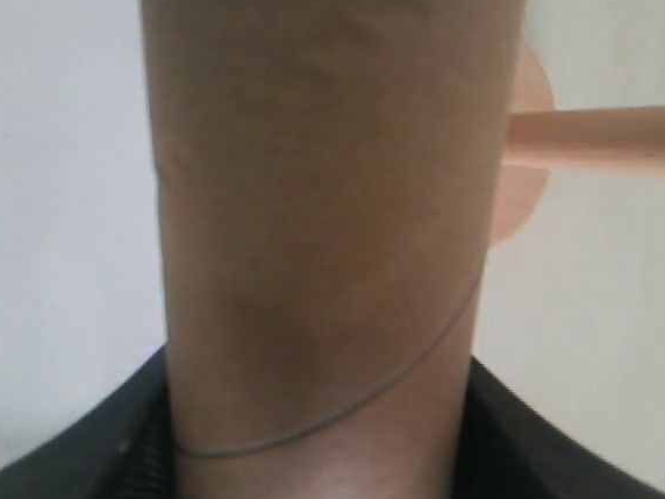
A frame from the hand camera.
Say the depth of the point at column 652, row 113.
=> 21.2cm
